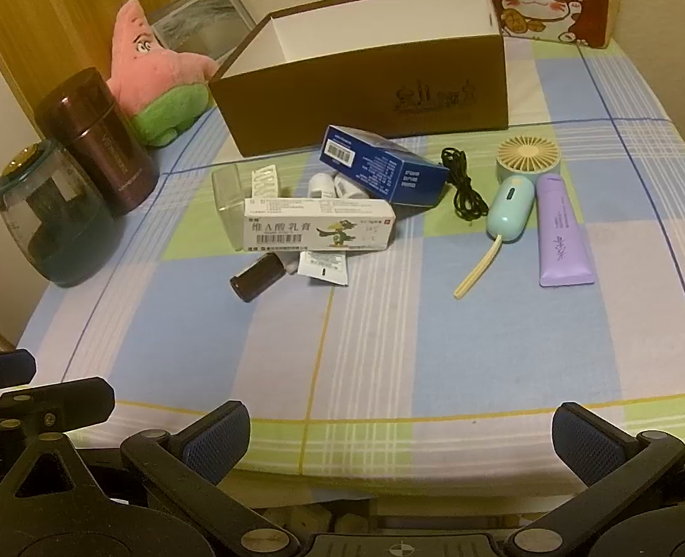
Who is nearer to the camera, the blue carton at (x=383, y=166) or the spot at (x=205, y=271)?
blue carton at (x=383, y=166)
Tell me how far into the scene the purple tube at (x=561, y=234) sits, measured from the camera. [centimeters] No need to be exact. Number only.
35
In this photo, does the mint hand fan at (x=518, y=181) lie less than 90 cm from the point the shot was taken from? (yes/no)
yes
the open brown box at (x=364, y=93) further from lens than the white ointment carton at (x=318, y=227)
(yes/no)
yes
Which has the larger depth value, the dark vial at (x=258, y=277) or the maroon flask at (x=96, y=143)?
maroon flask
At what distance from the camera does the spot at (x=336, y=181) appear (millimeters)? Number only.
478
